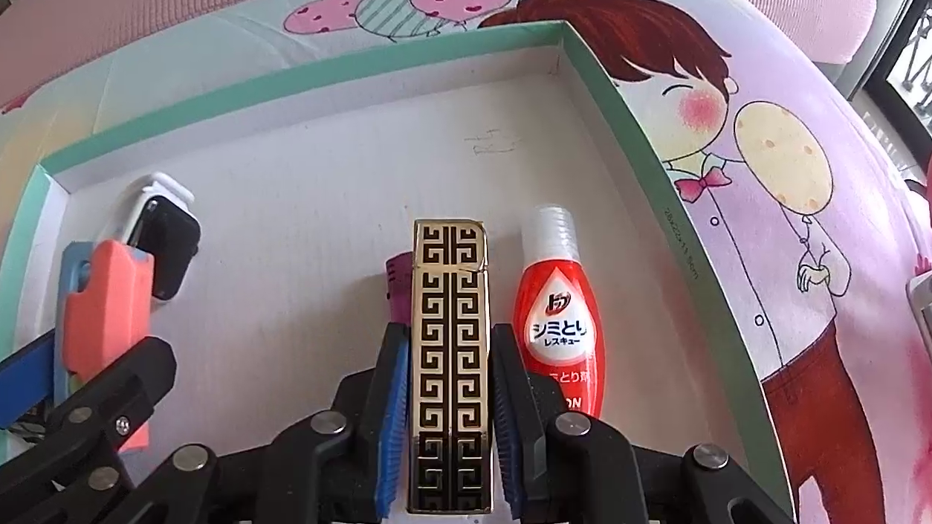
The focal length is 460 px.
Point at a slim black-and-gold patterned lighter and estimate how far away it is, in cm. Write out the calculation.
Location: (451, 362)
Edge pixels: (413, 366), (488, 366)
Span in pixels = 488 - 413 = 75 px
Physical span ~ 1.8 cm
Distance = focal length * physical span / span in pixels = 460 * 1.8 / 75 = 11.0 cm
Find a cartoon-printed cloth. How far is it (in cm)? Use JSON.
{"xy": [808, 213], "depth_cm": 15.4}
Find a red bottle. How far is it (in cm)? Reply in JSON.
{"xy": [559, 332], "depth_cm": 12.8}
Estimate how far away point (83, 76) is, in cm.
27.4
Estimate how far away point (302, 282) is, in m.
0.164
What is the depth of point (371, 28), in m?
0.245
